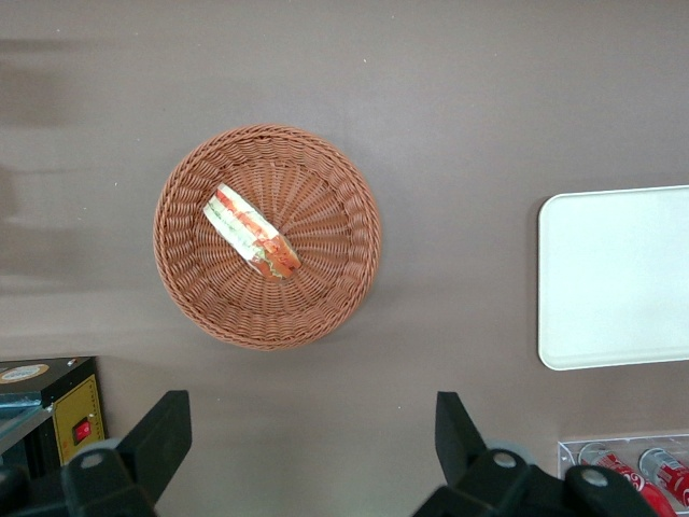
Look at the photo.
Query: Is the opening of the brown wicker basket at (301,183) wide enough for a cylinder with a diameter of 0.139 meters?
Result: yes
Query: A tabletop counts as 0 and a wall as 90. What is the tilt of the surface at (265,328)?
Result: approx. 59°
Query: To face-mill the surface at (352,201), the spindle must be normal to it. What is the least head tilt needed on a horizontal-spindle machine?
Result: approx. 37°
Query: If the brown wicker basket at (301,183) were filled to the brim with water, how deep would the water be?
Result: approx. 0.048 meters
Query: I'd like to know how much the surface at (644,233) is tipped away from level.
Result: approx. 0°
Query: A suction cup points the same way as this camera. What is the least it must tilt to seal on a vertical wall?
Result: approx. 82°
